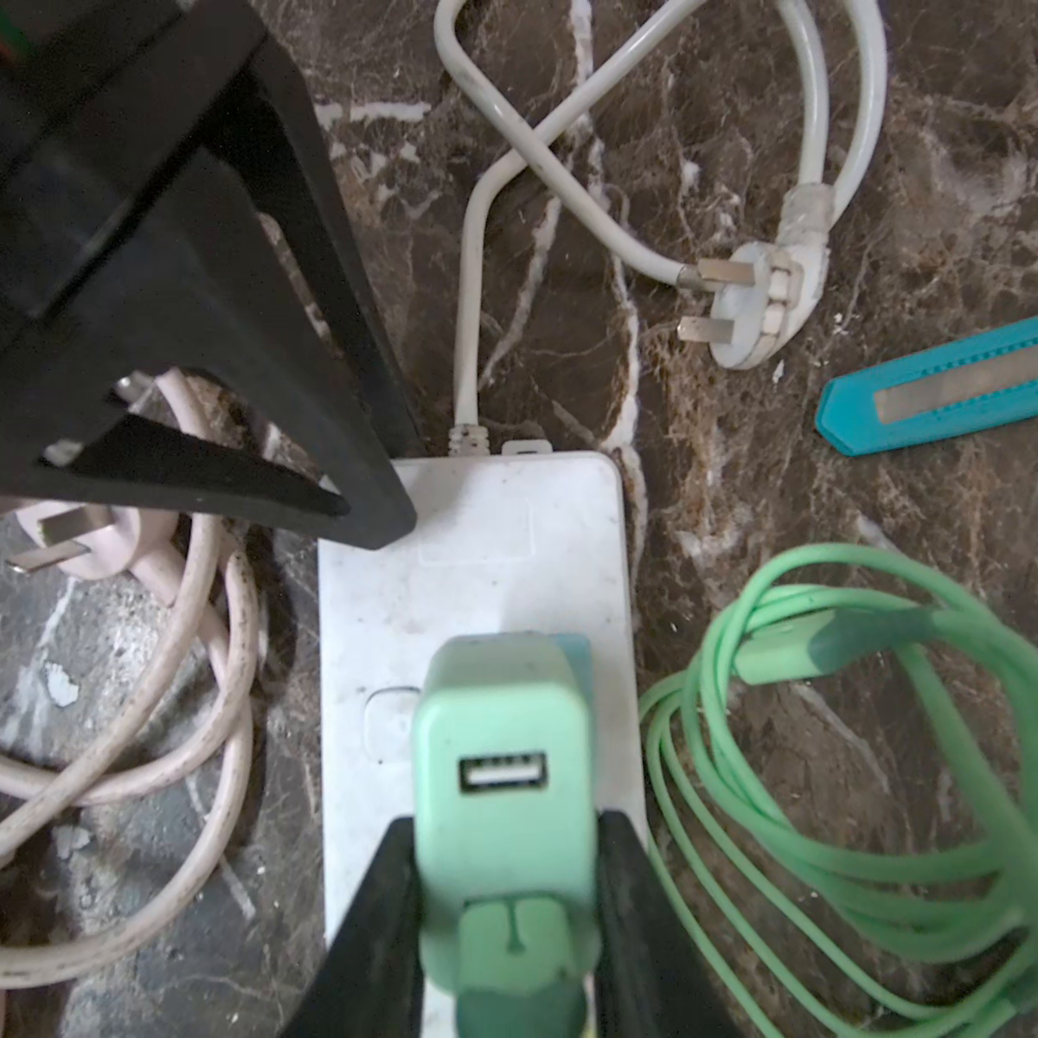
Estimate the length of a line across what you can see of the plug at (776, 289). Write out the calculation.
Physical size ≈ 2.8 cm
Edges: (742, 245), (804, 325)
Size in pixels = √((804 − 742)² + (325 − 245)²) = 101 px
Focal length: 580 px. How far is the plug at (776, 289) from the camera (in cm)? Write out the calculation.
Distance = focal length × physical size ÷ size in pixels = 580 × 2.8 ÷ 101 = 16.1 cm
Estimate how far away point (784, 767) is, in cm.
17.6
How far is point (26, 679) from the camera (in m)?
0.16
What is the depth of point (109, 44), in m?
0.07
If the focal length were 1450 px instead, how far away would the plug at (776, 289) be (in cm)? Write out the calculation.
Distance = focal length × physical size ÷ size in pixels = 1450 × 2.8 ÷ 101 = 40.2 cm
